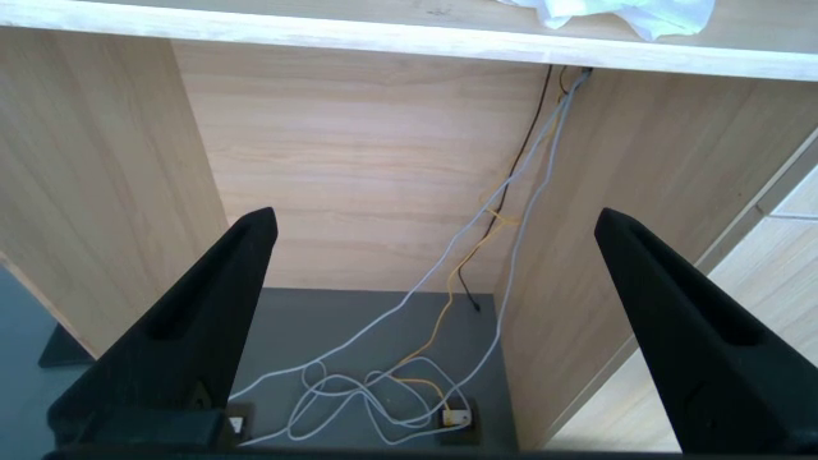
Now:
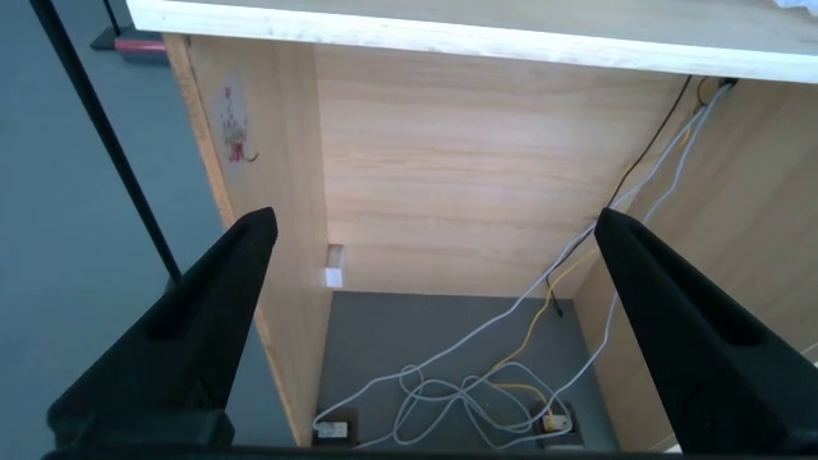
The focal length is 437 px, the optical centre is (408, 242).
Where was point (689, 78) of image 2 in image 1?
[550, 67]
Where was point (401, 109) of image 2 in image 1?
[272, 101]
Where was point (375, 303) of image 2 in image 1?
[290, 298]
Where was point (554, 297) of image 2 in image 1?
[467, 291]
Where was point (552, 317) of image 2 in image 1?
[468, 312]
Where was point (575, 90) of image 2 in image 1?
[441, 80]
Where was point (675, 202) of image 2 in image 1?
[554, 193]
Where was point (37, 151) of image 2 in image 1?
out of view
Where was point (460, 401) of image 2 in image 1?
[360, 397]
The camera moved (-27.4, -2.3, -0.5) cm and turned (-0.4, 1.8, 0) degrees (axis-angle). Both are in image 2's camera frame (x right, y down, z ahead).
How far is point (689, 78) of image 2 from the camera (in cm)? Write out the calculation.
Same point in image 1: (550, 67)
Lens distortion: small
With the camera's turn undone = (550, 67) rotated by (0.4, -1.8, 0) degrees = (535, 65)
Disparity in x = 535 - 689 = -154 px
Pixels from centre = 535 - 408 = 127 px
Depth = (focal length × move right - pixels from centre × move ahead) / disparity = (437 × (-27.4) - 127 × (-0.5)) / (-154) = (-11973.8 - (-63.5)) / (-154) = -11910.3 / (-154) = 77.3 cm
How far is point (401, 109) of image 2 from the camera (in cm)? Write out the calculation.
Same point in image 1: (272, 101)
Lens distortion: small
With the camera's turn undone = (272, 101) rotated by (0.4, -1.8, 0) degrees = (256, 96)
Disparity in x = 256 - 401 = -145 px
Pixels from centre = 256 - 408 = -152 px
Depth = (focal length × move right - pixels from centre × move ahead) / disparity = (437 × (-27.4) - (-152) × (-0.5)) / (-145) = (-11973.8 - 76) / (-145) = -12049.8 / (-145) = 83.1 cm
